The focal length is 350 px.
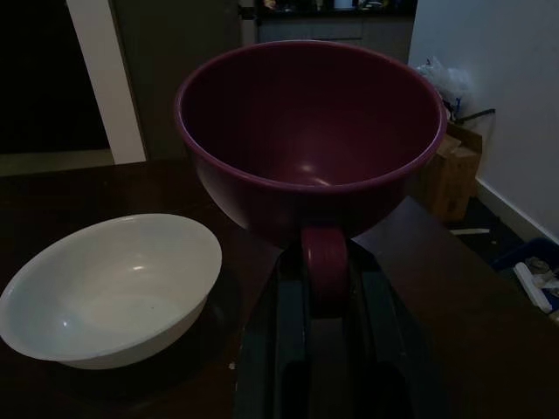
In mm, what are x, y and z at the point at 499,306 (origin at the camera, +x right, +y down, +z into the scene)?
(185, 87, 298)

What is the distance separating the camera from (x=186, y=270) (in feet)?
1.04

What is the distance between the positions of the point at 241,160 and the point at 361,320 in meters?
0.10

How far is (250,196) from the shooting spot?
0.09 metres

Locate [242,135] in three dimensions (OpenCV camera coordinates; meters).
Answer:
(-0.017, -0.031, 0.158)

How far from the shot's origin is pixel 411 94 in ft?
0.42

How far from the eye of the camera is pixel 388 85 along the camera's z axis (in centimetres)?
14.1

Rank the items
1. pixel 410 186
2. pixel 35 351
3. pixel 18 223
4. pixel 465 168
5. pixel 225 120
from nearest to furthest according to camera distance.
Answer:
pixel 410 186
pixel 225 120
pixel 35 351
pixel 18 223
pixel 465 168

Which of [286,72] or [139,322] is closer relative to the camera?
[286,72]

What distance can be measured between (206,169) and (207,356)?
0.674 feet

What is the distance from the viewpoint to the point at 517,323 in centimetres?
28.3

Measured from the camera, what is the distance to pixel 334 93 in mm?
160

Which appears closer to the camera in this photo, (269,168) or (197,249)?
(269,168)

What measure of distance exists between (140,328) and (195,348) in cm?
5.1

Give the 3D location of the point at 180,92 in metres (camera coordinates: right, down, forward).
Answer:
(-0.033, -0.036, 0.116)

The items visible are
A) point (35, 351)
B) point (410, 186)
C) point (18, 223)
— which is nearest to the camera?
point (410, 186)

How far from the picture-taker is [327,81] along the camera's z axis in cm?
15.8

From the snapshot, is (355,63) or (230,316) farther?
(230,316)

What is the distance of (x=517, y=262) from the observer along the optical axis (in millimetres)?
1272

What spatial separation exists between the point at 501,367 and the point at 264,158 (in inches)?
9.09

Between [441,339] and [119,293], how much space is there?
0.891 feet

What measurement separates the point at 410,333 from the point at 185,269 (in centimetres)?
27.2

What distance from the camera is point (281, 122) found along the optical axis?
0.549 feet
